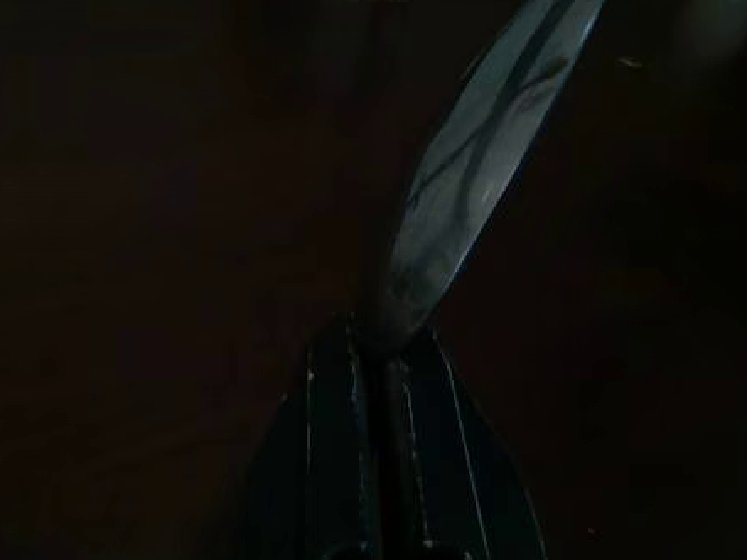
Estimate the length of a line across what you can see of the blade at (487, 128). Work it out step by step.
Real size: about 1.0 cm
Endpoints: (452, 109), (527, 151)
Size in the image = sqrt((527 - 452)^2 + (151 - 109)^2) = 86 px
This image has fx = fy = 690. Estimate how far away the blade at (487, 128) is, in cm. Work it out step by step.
Depth = focal length * real size / size in the image = 690 * 1.0 / 86 = 8.0 cm
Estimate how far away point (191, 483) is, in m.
0.205
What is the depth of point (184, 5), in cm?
40.5
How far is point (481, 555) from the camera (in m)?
0.065
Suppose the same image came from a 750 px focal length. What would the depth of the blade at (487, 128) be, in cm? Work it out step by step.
Depth = focal length * real size / size in the image = 750 * 1.0 / 86 = 8.7 cm
